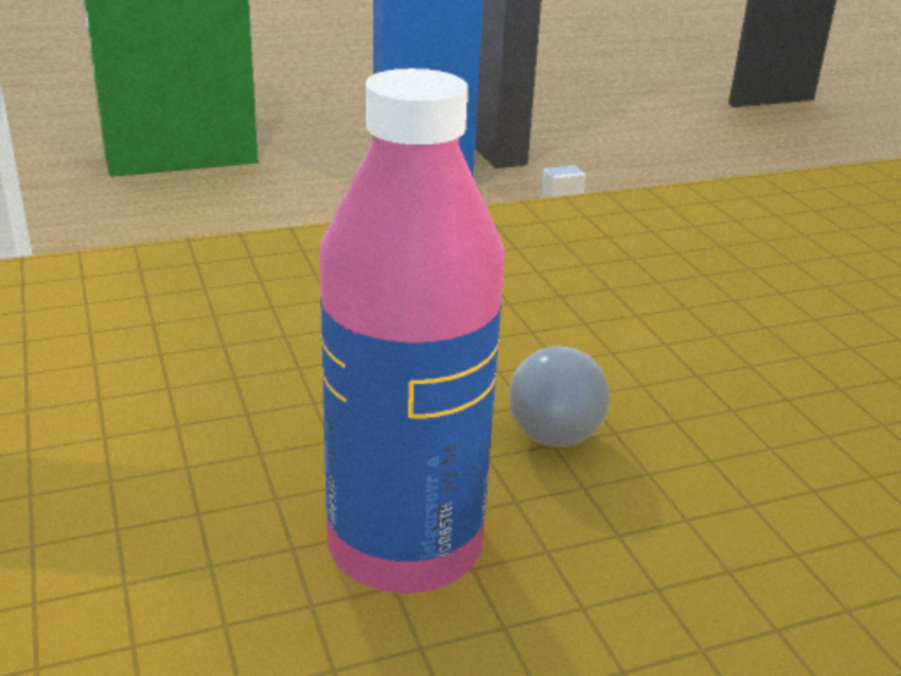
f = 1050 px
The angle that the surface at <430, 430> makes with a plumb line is 0°.
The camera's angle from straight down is 59°.
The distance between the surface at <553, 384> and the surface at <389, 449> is 11cm.
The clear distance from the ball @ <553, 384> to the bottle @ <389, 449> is 4cm.
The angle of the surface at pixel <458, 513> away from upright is 0°.
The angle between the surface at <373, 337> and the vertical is 1°.
